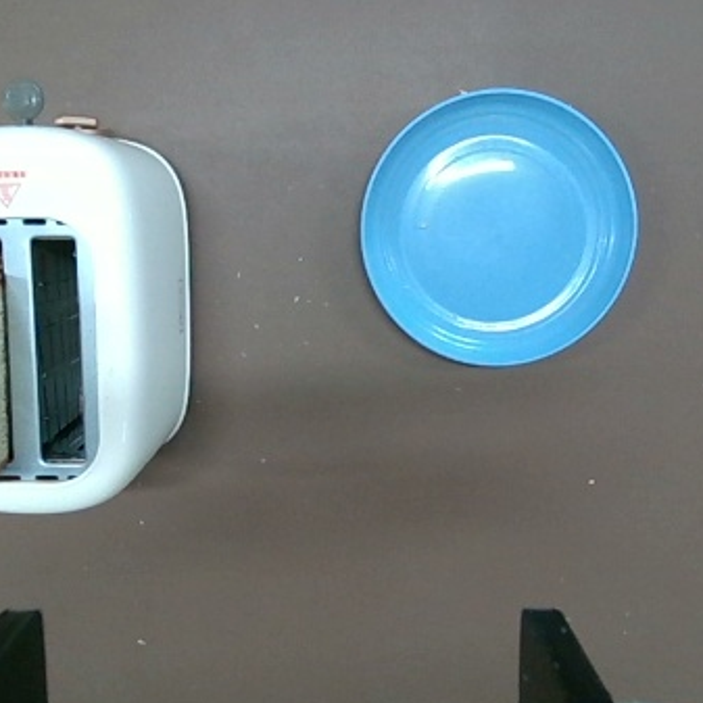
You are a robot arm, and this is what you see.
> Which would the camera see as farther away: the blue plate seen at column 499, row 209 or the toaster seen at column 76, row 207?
The blue plate.
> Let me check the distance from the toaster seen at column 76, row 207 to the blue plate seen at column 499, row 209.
About 30.4 cm.
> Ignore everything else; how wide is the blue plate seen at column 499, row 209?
About 19.6 cm.
